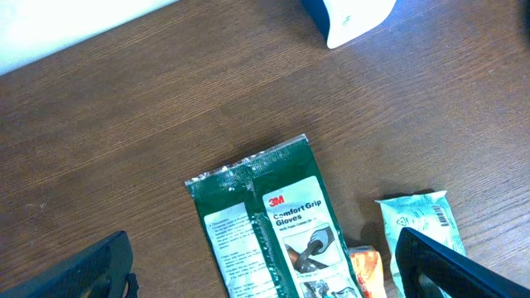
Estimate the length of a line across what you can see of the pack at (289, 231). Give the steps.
Actual size ≈ 13.3 cm
Edges: (215, 259), (335, 214)
Apparent size = √((335 - 215)² + (259 - 214)²) = 128 px
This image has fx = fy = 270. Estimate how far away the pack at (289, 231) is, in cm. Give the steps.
Depth = focal length × actual size / apparent size = 270 × 13.3 / 128 = 28.1 cm
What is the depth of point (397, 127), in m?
0.316
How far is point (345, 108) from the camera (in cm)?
31.9
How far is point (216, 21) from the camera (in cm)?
33.4
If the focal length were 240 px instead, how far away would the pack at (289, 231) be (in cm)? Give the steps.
Depth = focal length × actual size / apparent size = 240 × 13.3 / 128 = 24.9 cm
